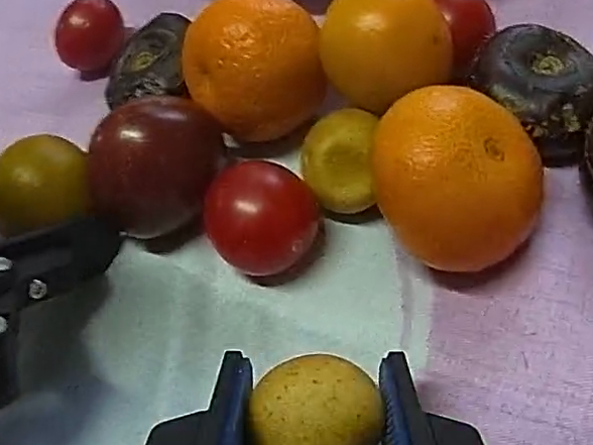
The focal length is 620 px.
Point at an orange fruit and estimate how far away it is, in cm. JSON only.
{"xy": [455, 161], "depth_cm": 12.9}
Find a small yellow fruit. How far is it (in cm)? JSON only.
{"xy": [315, 417], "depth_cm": 10.3}
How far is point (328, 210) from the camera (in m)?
0.17
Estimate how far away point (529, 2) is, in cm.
20.7
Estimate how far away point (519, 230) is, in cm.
13.3
